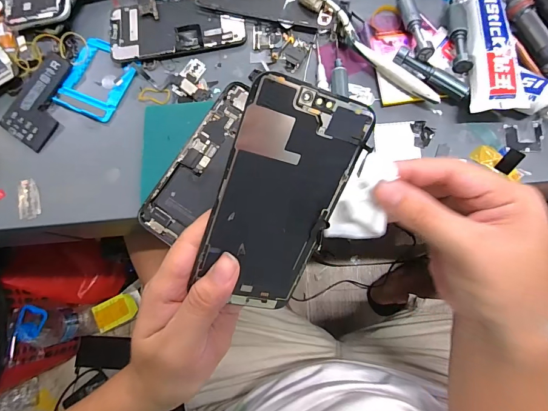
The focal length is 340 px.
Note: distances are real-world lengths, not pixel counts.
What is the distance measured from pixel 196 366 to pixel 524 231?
0.714 ft

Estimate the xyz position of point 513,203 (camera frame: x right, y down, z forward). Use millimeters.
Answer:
(144, -1, 203)

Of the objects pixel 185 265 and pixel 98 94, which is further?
pixel 98 94

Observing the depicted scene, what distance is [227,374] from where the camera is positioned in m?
0.485

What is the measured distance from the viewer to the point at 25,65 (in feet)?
1.197

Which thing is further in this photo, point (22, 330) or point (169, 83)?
point (22, 330)

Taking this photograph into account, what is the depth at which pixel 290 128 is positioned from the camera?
0.615ft

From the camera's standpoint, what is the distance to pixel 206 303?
212mm

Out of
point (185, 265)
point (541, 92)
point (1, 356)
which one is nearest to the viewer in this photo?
point (185, 265)

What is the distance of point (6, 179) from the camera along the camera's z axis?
0.348m

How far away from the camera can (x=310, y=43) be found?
344 mm

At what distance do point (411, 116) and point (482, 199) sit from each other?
0.446 ft

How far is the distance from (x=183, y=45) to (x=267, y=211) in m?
0.235

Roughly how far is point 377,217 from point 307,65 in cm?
19.1

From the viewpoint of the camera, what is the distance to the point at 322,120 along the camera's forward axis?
0.615 feet

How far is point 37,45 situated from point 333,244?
2.704 ft

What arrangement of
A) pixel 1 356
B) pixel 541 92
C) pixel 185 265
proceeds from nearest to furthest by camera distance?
pixel 185 265
pixel 541 92
pixel 1 356

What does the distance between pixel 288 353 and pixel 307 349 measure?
0.030m

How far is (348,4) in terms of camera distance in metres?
0.349

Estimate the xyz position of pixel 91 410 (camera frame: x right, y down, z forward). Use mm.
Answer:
(-140, 158, 266)

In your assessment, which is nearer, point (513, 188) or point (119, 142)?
point (513, 188)

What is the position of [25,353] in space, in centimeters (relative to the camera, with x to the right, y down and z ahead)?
(-57.5, 34.3, 79.8)

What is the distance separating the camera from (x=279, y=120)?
0.185m
